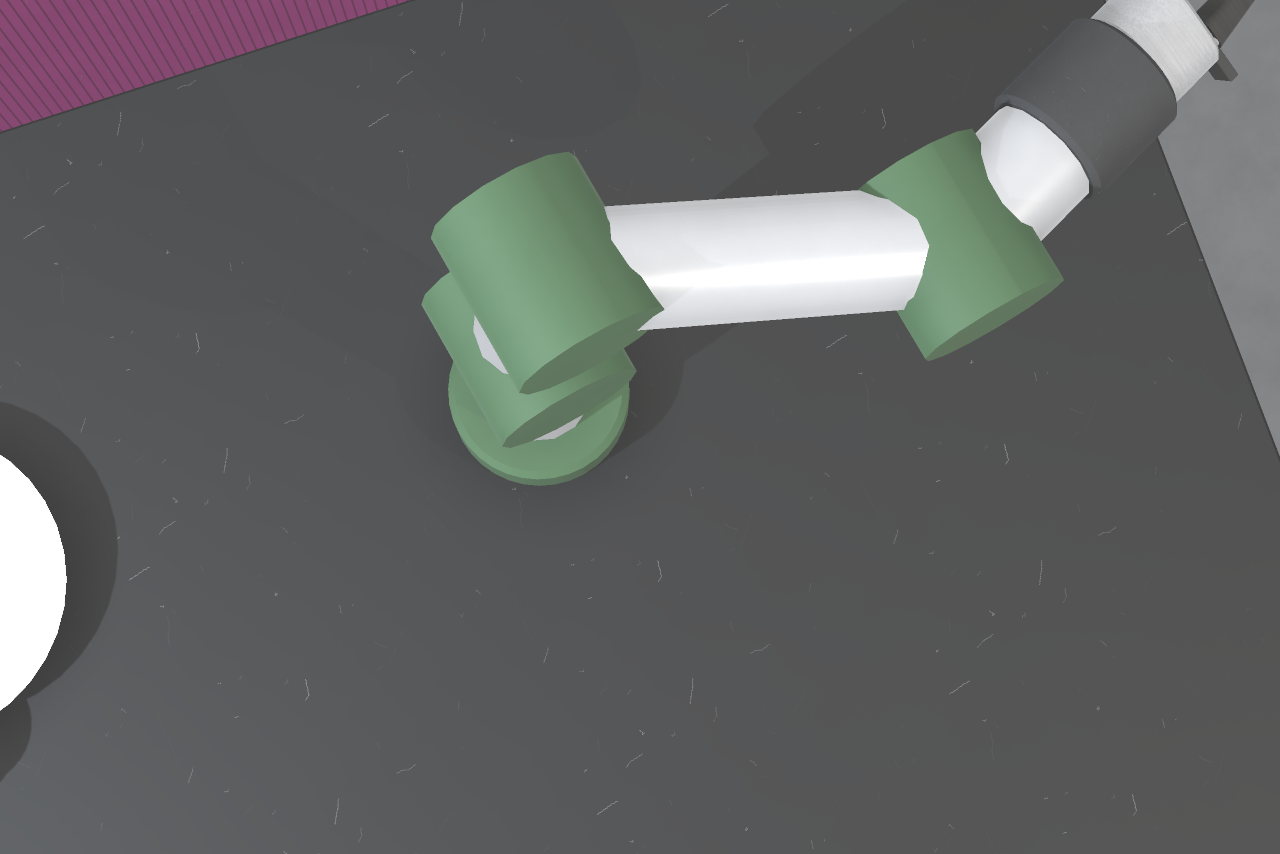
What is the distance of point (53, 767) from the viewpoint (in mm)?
1525

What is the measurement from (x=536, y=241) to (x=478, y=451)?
1.048 feet

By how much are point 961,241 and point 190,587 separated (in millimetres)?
533

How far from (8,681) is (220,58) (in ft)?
2.79

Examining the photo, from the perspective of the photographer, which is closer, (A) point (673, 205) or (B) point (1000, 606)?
(A) point (673, 205)

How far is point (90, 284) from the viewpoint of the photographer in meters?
1.57

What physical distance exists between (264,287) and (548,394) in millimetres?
308

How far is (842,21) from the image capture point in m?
1.60

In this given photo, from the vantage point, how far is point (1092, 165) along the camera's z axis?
51.24 inches

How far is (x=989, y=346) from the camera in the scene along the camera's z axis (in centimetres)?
156.8

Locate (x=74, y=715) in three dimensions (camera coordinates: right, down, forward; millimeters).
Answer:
(-333, 170, 1530)

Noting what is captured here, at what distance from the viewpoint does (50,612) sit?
1513mm

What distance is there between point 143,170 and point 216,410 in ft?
0.51

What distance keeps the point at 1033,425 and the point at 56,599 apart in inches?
23.07

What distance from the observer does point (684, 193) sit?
1.58 metres

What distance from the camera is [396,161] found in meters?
1.58

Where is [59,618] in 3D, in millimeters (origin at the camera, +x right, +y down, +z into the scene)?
(-336, 111, 1504)

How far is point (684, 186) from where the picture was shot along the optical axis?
1583 mm

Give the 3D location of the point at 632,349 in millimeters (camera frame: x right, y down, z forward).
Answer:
(-5, -47, 1567)

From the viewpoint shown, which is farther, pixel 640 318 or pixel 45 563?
pixel 45 563

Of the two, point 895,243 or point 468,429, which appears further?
point 468,429
